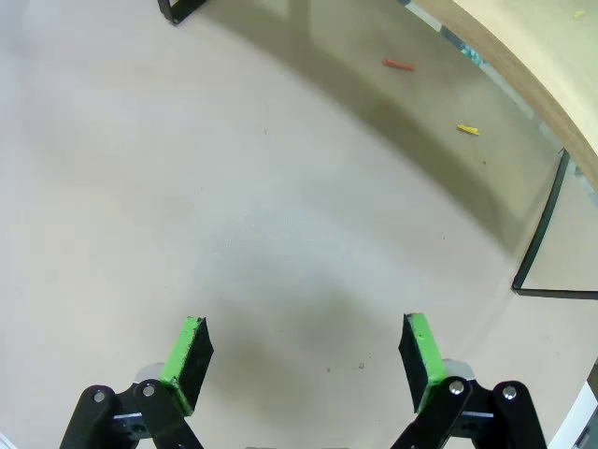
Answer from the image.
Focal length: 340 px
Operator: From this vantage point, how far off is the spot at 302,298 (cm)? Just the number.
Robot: 24.3
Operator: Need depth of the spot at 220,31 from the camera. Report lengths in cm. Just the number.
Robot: 25.4
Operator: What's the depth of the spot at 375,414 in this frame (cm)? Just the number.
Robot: 24.2
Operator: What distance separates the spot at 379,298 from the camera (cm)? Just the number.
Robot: 25.0
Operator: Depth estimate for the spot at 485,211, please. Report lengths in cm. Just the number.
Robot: 26.8
